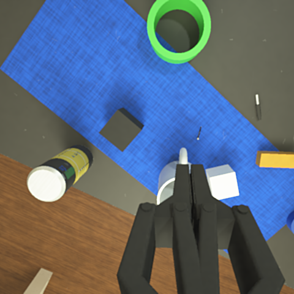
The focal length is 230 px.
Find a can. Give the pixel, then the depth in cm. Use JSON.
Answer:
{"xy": [59, 173], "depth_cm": 32.2}

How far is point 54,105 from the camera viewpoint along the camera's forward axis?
1.414 feet

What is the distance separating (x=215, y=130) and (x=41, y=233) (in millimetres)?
1340

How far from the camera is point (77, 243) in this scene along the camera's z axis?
1.391 metres

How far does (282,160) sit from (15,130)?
50.6cm

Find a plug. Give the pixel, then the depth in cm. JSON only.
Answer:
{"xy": [258, 108], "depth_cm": 39.6}

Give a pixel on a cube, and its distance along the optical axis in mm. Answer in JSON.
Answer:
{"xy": [121, 129], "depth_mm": 379}

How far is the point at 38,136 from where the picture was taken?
1.476 feet

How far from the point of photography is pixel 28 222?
4.528ft

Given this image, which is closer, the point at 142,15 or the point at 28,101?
the point at 142,15

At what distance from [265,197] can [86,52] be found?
0.438 m

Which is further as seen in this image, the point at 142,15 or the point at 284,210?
the point at 284,210

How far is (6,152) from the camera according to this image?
463 millimetres

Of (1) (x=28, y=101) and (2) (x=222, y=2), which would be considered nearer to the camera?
(2) (x=222, y=2)

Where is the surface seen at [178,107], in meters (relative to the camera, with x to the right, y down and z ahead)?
(0.059, -0.073, 0.413)

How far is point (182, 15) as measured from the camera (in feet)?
1.237

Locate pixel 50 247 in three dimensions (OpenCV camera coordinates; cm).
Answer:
(-57.7, 60.0, 141.1)

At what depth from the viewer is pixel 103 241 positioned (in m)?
1.374

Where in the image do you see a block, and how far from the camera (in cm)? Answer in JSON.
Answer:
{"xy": [276, 159], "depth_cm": 40.1}

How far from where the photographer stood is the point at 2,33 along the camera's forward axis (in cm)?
41.0

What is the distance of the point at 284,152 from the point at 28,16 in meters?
0.517
